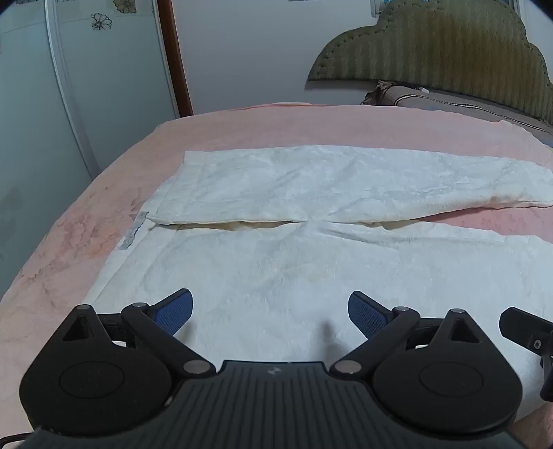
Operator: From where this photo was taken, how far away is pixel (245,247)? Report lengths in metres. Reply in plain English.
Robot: It's roughly 0.211 m from the lens.
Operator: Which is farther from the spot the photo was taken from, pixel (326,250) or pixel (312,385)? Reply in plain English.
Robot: It's pixel (326,250).
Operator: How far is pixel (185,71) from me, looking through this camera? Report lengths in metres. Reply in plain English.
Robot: It's about 1.260 m away.
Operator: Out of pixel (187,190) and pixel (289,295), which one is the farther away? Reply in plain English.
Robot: My answer is pixel (187,190).
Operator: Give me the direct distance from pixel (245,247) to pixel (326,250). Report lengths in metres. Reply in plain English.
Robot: They're about 0.066 m apart.
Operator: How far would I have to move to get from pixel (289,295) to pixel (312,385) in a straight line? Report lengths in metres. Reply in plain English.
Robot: Looks like 0.124 m.
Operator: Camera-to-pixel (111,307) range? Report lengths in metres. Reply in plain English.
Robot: Roughly 0.178 m.
